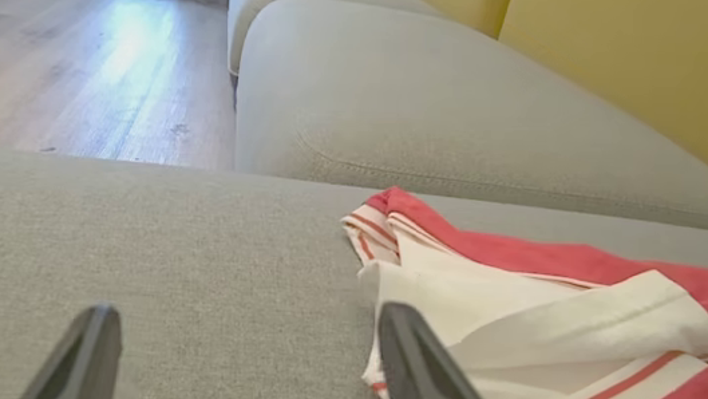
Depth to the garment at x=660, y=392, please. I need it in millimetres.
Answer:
269 mm
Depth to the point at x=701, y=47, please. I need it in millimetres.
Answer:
1032 mm
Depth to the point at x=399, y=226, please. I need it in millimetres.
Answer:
347 mm
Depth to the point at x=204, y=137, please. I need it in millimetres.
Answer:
1665 mm
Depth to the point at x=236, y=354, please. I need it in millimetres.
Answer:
255 mm
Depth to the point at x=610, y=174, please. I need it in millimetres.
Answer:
742 mm
